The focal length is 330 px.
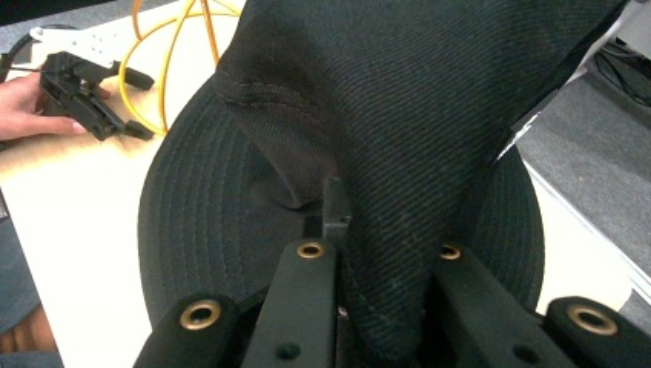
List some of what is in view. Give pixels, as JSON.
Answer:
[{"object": "brim", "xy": [200, 223]}]

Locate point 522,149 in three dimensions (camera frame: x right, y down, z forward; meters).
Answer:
(0.788, -0.136, 1.322)

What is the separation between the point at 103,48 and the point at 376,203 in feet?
1.453

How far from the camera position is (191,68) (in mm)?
537

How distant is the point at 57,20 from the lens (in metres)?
1.167

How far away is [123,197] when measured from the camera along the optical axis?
0.427 meters

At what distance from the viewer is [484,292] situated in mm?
65

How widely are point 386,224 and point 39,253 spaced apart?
18.62 inches

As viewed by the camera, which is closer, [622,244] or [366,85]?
[366,85]

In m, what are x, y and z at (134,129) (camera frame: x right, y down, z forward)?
(-0.251, -0.071, 0.437)

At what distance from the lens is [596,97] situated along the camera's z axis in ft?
4.996

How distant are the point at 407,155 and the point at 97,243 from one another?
0.444 meters

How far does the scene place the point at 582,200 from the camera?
124.2 centimetres

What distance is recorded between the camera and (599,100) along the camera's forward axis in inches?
59.61

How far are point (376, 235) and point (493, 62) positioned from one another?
4.3 centimetres

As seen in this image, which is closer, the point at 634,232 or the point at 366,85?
the point at 366,85

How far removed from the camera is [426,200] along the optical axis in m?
0.066

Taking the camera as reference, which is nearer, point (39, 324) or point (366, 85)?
point (366, 85)
